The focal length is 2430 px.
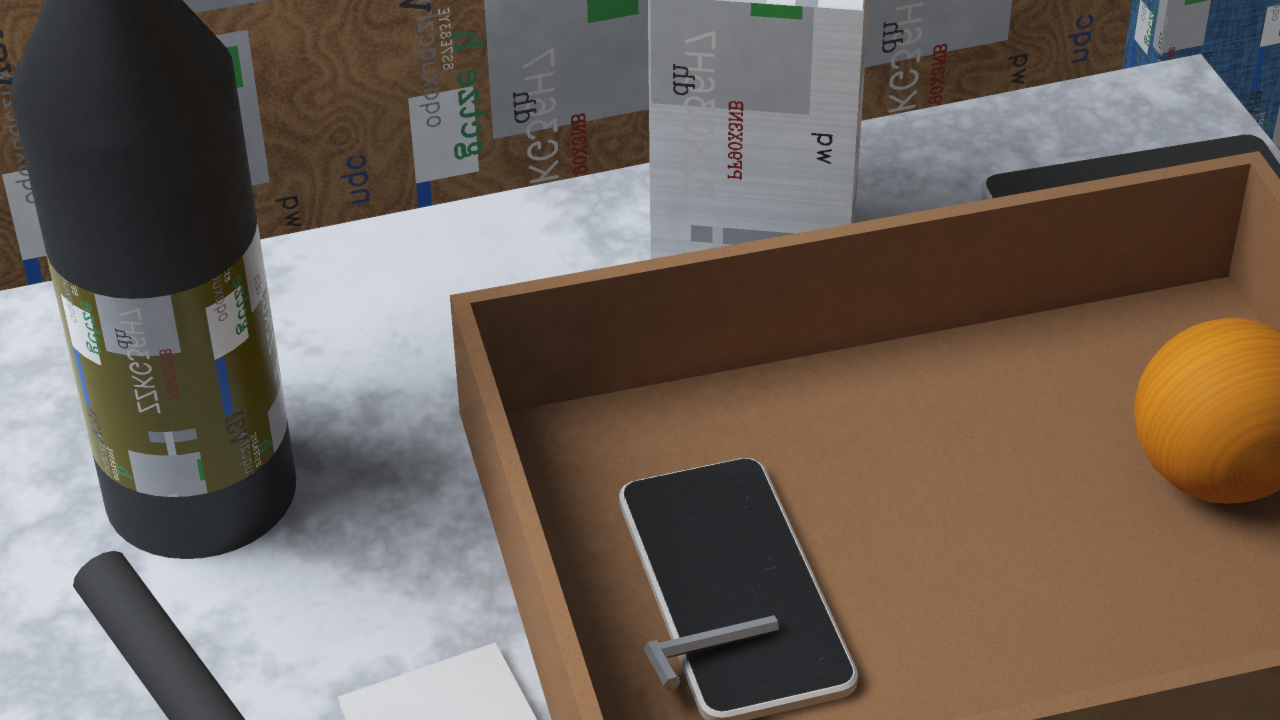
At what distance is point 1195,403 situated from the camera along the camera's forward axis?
1.054 m

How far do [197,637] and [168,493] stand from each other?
6.4 centimetres

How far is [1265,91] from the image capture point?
235.7cm

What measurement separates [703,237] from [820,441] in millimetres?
139

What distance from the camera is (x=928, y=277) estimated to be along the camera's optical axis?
3.827ft

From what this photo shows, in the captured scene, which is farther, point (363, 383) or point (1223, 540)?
point (363, 383)

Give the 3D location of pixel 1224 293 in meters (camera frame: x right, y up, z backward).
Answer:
(0.291, 0.033, -1.211)

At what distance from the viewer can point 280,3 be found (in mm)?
1289

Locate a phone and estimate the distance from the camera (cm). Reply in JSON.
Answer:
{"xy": [735, 575], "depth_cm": 106.4}

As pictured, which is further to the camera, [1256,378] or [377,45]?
[377,45]

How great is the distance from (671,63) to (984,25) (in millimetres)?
355

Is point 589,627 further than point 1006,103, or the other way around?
point 1006,103

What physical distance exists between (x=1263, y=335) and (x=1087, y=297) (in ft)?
0.490

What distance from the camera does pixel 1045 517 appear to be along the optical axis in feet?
3.605

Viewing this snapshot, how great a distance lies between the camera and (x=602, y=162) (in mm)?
1425

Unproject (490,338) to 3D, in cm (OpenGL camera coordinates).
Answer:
(-6.9, 1.0, -112.0)

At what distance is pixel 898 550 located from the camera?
108.5 centimetres

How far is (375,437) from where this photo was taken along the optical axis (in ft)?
3.761
